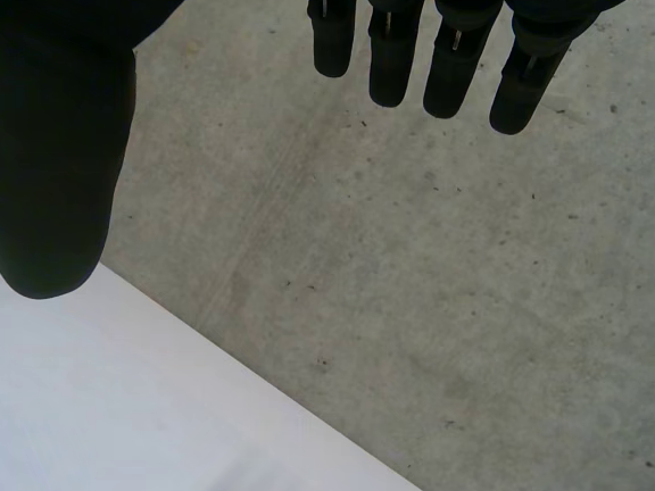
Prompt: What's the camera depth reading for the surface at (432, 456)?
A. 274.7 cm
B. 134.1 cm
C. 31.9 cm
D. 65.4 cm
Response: D. 65.4 cm

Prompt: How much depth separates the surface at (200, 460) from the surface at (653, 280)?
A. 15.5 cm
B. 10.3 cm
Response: A. 15.5 cm

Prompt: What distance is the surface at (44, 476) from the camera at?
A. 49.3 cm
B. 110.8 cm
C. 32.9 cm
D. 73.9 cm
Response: C. 32.9 cm

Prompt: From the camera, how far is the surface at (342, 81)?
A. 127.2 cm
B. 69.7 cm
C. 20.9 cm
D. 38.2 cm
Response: B. 69.7 cm

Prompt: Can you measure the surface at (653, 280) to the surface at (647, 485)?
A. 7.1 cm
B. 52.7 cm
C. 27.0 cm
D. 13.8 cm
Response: C. 27.0 cm

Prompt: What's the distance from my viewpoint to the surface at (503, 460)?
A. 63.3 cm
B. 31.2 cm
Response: A. 63.3 cm

